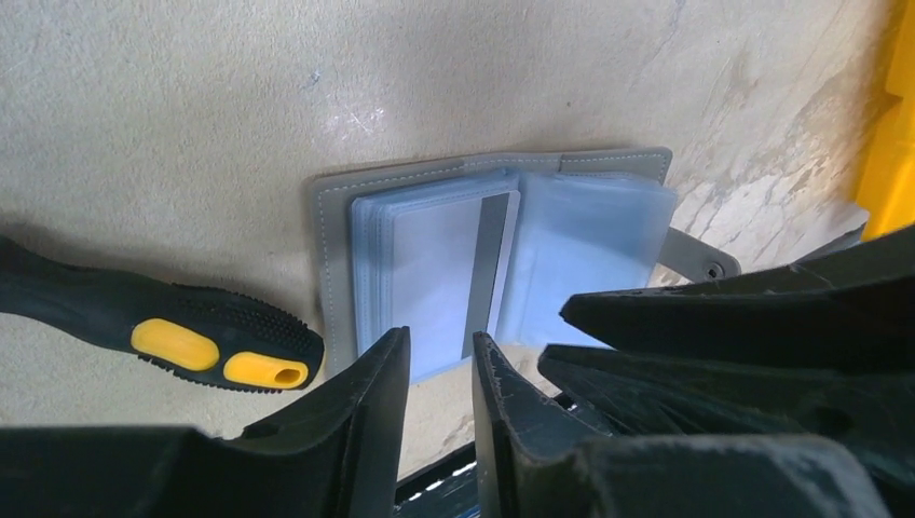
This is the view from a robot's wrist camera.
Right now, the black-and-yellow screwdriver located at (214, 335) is 6.8 centimetres from the gripper tips.
